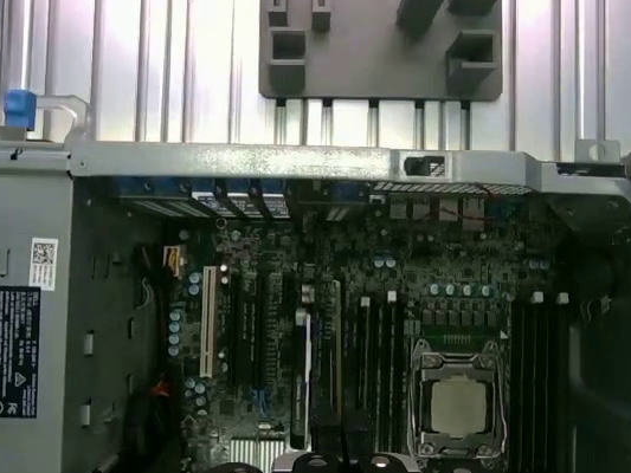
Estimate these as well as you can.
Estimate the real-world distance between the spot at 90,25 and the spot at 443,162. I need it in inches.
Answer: 13.5
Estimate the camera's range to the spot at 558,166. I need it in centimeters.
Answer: 25.0
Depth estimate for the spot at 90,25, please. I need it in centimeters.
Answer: 40.6
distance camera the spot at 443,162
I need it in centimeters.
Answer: 23.2
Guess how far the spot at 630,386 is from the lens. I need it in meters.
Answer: 0.305
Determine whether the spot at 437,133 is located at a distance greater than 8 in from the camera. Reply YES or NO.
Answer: YES
